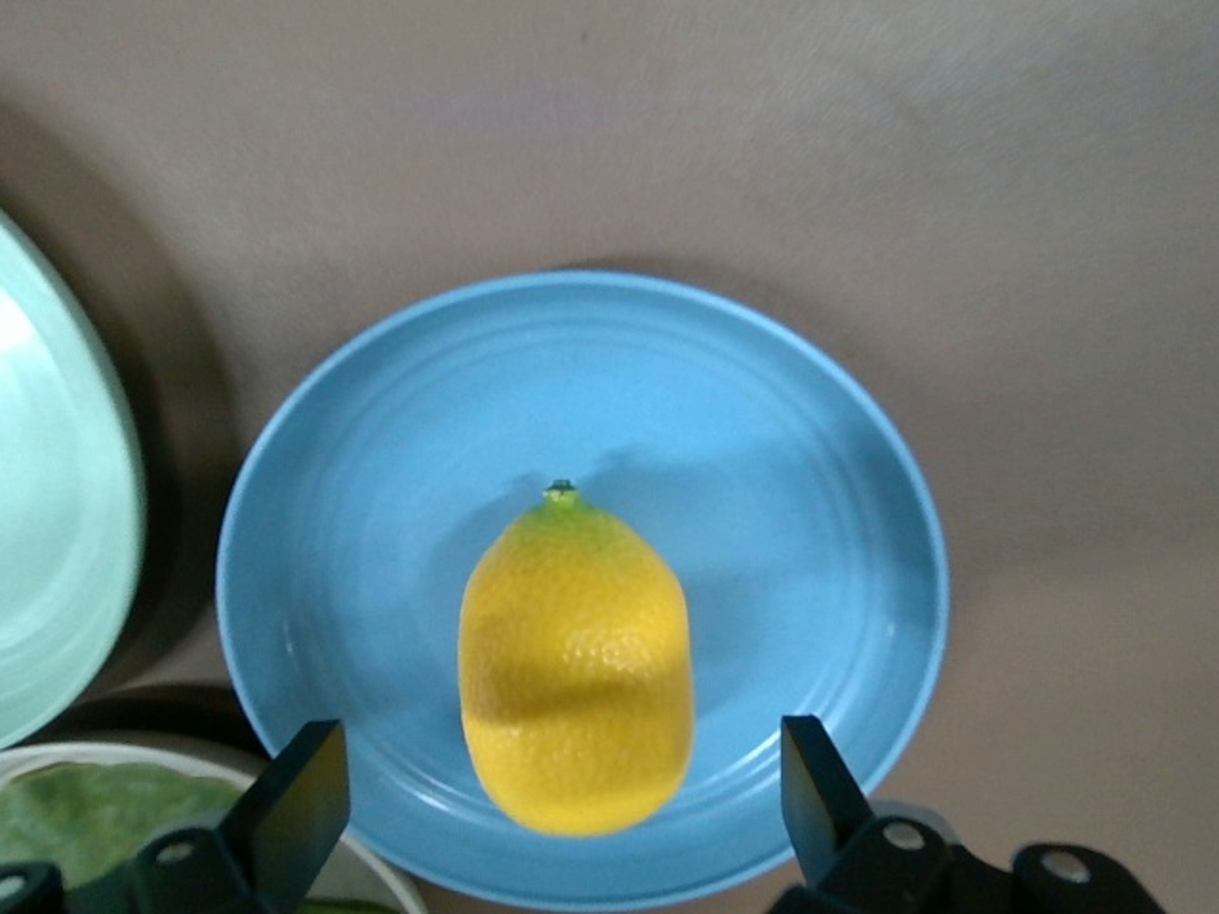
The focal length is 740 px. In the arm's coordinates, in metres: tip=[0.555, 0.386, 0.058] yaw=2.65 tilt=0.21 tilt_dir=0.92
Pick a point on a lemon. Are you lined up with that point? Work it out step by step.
Lemon: pixel (572, 659)
Going straight down, the gripper lands at: (565, 728)
Gap right in the picture ≈ 0.001 m
Gap up in the picture ≈ 0.014 m
Picture right, in the arm's axes = (cos(yaw), sin(yaw)) = (cos(2.65), sin(2.65)) = (-0.882, 0.472)
Picture up, in the arm's axes = (-sin(yaw), cos(yaw)) = (-0.472, -0.882)
Move = gap right · picture right + gap up · picture up = 0.001 · (-0.882, 0.472) + 0.014 · (-0.472, -0.882) = (-0.007, -0.012) m
New position = tip + move = (0.555, 0.386) + (-0.007, -0.012) = (0.548, 0.374) m
Length of the move = √((-0.007)² + (-0.012)²) = 0.014 m
Lined up (within 0.02 m)? 0.014 < 0.02, so yes
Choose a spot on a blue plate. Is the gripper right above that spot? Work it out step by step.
Blue plate: pixel (379, 476)
Going straight down, the gripper lands at: (565, 728)
Gap right in the picture ≈ -0.054 m
Gap up in the picture ≈ 0.040 m
Picture right, in the arm's axes = (cos(yaw), sin(yaw)) = (cos(2.65), sin(2.65)) = (-0.882, 0.472)
Picture up, in the arm's axes = (-sin(yaw), cos(yaw)) = (-0.472, -0.882)
Move = gap right · picture right + gap up · picture up = -0.054 · (-0.882, 0.472) + 0.040 · (-0.472, -0.882) = (0.029, -0.061) m
New position = tip + move = (0.555, 0.386) + (0.029, -0.061) = (0.584, 0.325) m
Length of the move = √(0.029² + (-0.061)²) = 0.068 m
Lined up (within 0.02 m)? 0.068 ≥ 0.02, so no
